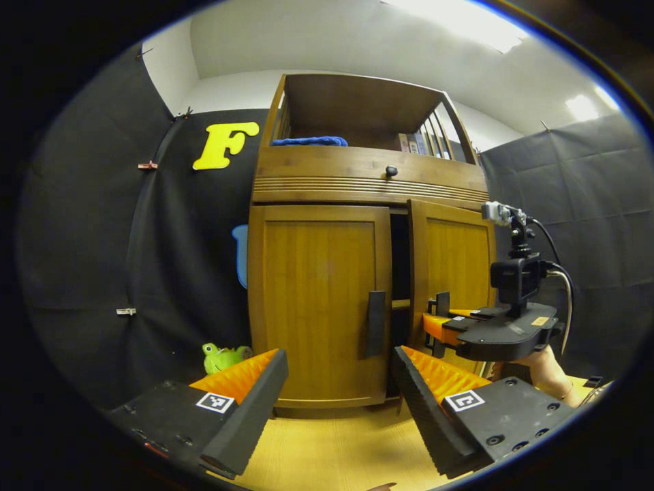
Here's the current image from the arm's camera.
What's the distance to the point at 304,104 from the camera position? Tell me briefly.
Around 686 millimetres.
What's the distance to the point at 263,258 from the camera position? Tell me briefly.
Around 399 millimetres.
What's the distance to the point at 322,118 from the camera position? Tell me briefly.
Around 779 millimetres.
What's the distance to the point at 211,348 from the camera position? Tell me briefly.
Around 464 millimetres.
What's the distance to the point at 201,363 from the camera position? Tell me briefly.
Around 711 millimetres.
